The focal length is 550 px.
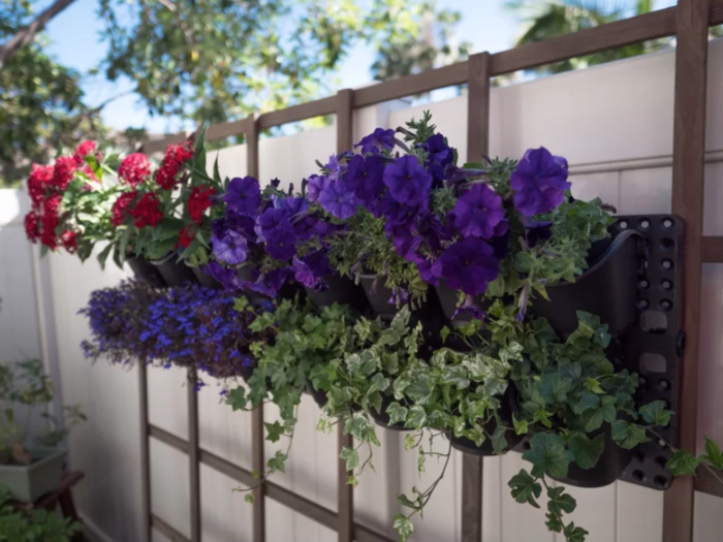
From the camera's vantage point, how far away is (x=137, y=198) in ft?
4.66

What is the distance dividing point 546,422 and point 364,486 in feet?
2.88

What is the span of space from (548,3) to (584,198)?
21.0 ft

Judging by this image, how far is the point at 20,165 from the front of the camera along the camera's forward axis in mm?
4613

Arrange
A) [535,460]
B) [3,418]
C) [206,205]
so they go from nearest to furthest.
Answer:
[535,460], [206,205], [3,418]

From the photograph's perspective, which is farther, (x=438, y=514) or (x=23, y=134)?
(x=23, y=134)

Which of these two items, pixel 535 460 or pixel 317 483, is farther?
pixel 317 483

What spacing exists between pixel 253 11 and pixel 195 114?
0.93 metres

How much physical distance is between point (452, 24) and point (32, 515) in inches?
402

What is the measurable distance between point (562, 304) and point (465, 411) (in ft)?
0.73

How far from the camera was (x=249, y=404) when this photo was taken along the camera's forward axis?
182cm

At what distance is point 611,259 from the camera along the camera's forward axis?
774 millimetres

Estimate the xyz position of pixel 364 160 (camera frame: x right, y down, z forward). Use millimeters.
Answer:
(4, -160, 800)

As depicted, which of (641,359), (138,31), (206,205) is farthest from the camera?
(138,31)

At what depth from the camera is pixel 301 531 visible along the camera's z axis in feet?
5.69

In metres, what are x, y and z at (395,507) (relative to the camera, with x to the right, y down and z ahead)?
(0.09, 0.63, 1.46)

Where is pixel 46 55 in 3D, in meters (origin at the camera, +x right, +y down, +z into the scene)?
(-2.43, -1.67, 4.26)

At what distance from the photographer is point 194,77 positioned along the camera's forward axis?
3971 mm

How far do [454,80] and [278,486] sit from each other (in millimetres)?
1340

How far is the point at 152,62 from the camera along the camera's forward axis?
12.8 feet

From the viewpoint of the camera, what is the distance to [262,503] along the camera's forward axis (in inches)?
71.1

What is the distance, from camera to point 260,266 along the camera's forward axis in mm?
1057

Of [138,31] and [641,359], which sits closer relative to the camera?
[641,359]
